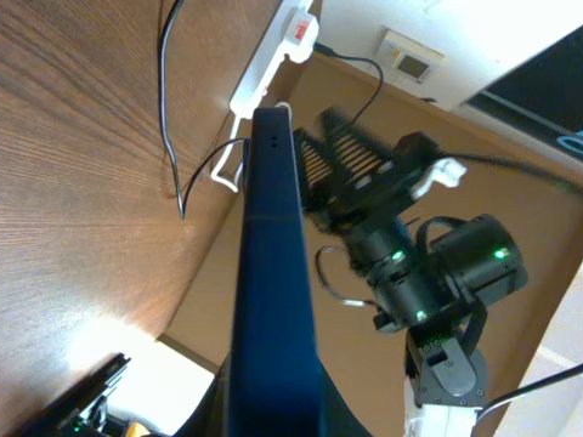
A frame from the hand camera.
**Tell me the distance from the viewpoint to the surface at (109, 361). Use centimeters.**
57.6

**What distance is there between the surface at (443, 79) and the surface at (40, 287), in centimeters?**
82.6

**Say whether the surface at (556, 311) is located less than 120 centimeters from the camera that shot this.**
Yes.

